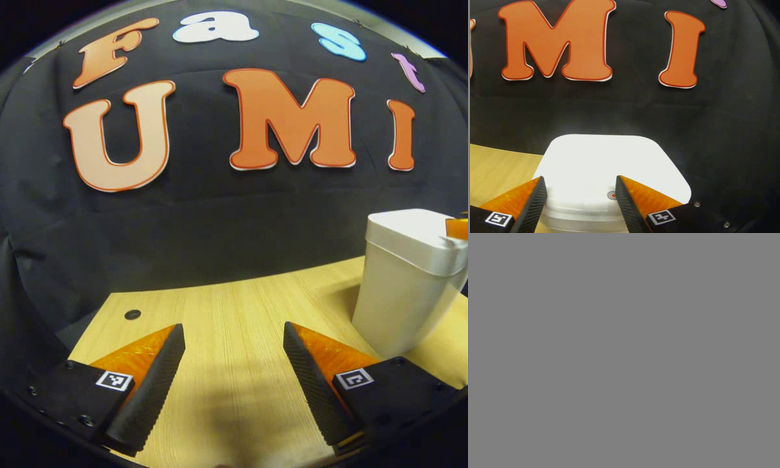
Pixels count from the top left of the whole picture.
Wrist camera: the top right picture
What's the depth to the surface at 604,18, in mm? 344 mm
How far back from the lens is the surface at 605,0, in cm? 31.6 cm
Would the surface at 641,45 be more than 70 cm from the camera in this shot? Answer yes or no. No
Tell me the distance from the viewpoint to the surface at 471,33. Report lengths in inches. 9.4 in
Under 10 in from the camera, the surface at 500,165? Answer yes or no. No
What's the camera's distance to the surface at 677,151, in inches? 24.3 in
